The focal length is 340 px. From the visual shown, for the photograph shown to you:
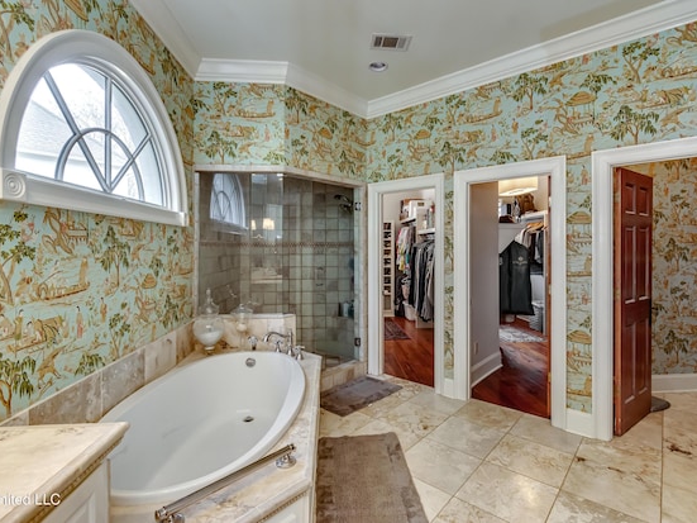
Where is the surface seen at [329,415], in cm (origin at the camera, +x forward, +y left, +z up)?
(259, 14, -116)

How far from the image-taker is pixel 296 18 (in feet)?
7.01

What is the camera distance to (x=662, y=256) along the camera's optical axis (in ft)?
9.82

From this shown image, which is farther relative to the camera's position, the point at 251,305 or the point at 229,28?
the point at 251,305

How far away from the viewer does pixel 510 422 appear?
96.9 inches

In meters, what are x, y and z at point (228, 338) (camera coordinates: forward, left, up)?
(2.72, 0.94, -0.61)

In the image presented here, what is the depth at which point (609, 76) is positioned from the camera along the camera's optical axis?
85.6 inches

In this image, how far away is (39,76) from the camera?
52.6 inches

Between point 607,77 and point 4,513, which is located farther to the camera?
point 607,77

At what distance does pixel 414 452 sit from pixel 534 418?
104 cm

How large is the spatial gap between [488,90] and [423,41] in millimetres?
698

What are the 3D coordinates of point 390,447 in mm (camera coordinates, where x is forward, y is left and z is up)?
(2180, -270, -1184)

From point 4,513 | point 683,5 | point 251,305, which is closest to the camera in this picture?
point 4,513

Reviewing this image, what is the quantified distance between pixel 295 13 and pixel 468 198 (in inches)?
70.3

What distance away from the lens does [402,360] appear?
156 inches

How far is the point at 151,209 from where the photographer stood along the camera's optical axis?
2031 millimetres

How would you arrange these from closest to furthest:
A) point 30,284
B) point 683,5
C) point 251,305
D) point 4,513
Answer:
1. point 4,513
2. point 30,284
3. point 683,5
4. point 251,305

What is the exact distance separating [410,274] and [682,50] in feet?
14.0

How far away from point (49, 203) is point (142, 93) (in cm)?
102

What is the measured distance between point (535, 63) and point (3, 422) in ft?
11.2

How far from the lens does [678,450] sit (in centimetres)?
209

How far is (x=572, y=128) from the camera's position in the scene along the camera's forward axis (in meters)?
2.31
